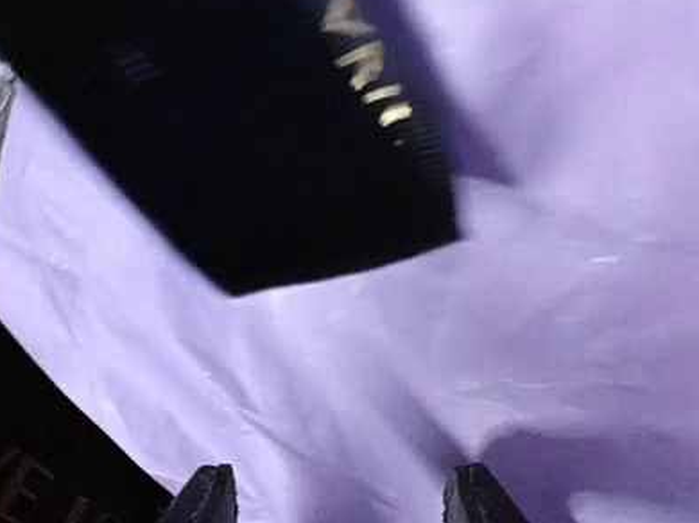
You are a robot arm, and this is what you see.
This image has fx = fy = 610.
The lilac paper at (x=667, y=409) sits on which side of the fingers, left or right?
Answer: Should be right.
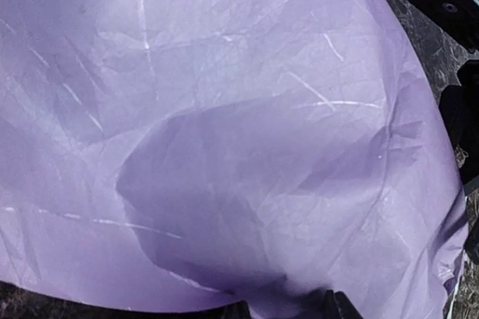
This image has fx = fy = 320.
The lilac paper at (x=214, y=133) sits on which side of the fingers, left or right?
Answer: Should be left.
